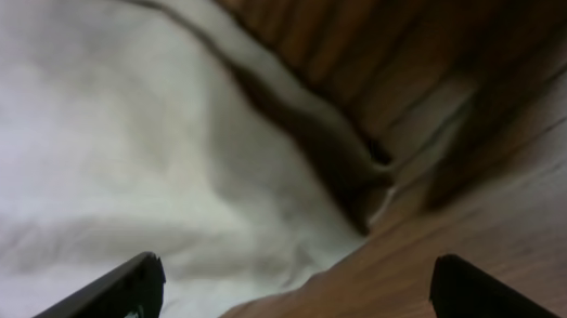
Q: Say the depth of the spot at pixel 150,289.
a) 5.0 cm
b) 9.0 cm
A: b) 9.0 cm
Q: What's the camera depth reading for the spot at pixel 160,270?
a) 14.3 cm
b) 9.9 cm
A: b) 9.9 cm
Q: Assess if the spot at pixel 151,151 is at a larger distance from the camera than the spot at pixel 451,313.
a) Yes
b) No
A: a) Yes
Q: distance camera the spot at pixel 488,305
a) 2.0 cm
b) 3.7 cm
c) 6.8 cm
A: c) 6.8 cm
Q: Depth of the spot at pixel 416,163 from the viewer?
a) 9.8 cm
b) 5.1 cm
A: a) 9.8 cm
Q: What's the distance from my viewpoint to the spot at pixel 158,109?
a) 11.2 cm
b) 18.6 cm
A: a) 11.2 cm
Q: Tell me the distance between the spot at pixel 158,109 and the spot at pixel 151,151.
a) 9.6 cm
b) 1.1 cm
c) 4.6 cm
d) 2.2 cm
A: d) 2.2 cm
